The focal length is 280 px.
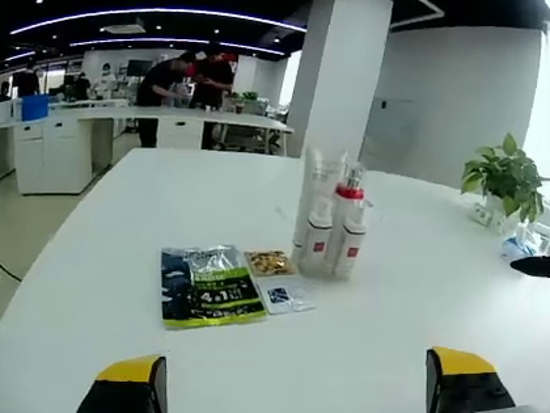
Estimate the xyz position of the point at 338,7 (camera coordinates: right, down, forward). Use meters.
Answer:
(0.593, -2.040, 2.219)

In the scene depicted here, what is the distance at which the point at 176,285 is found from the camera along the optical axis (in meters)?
0.325

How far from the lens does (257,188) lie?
28.52 inches

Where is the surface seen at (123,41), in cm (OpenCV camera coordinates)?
(-340.2, -374.4, 468.7)

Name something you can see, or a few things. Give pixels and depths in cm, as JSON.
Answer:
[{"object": "bench", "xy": [180, 133], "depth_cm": 214.3}, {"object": "green sachet", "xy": [208, 285], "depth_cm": 33.9}, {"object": "potted plant", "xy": [506, 178], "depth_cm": 74.0}, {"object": "white pillar", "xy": [334, 68], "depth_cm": 250.2}]

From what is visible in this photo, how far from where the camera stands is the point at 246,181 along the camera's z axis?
0.765 m

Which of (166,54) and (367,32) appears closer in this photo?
(367,32)

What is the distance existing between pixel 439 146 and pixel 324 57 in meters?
1.524

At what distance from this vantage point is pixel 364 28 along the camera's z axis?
234.9 centimetres

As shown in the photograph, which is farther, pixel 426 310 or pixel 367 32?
pixel 367 32

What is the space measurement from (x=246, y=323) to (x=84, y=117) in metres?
2.506

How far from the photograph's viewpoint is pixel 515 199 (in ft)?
2.328

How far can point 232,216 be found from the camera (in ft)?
1.763

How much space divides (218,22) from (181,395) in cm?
620.3

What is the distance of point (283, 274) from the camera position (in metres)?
0.387

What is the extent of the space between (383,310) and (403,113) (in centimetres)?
330.0

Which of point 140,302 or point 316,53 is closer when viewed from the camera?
point 140,302

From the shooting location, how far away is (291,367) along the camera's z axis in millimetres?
240
